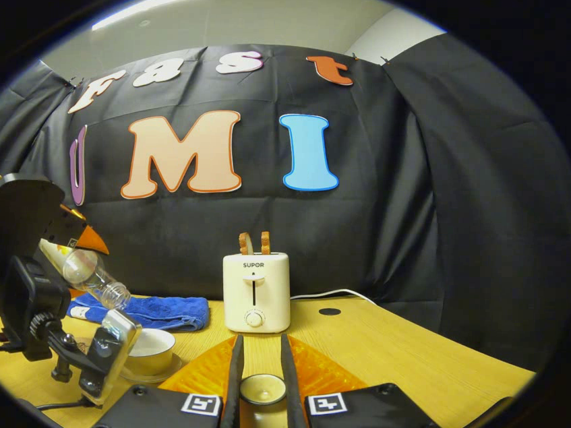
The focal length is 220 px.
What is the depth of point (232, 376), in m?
0.09
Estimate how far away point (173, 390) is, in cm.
6.9
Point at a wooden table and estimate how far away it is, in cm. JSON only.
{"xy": [405, 353], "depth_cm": 24.6}
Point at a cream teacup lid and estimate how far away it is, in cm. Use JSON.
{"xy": [263, 391], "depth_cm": 9.2}
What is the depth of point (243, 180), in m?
0.61
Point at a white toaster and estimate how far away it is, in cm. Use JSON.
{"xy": [257, 292], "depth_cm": 38.7}
